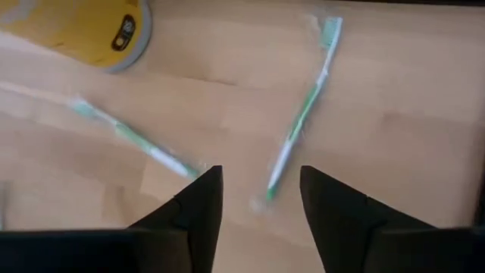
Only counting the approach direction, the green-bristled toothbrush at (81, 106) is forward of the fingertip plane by 21.0 centimetres.
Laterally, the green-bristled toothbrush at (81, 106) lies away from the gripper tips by 21.7 centimetres to the left.
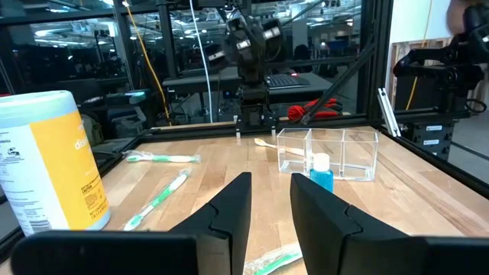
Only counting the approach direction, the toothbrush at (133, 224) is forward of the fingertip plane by 21.6 centimetres.
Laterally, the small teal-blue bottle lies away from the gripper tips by 10.0 centimetres to the right.
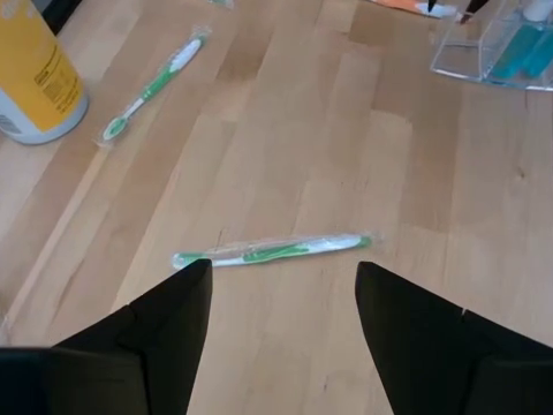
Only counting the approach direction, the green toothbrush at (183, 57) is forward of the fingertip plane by 40.4 centimetres.
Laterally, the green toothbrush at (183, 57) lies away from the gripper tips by 9.2 centimetres to the left.
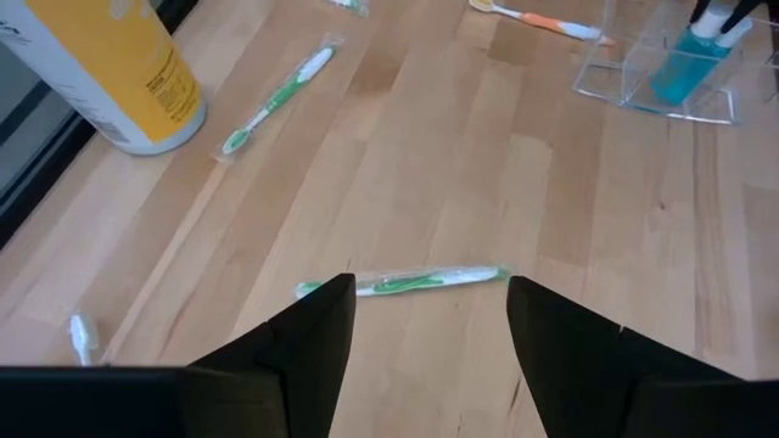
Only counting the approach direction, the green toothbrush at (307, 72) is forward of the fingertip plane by 38.5 centimetres.
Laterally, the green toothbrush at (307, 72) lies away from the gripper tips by 11.0 centimetres to the left.
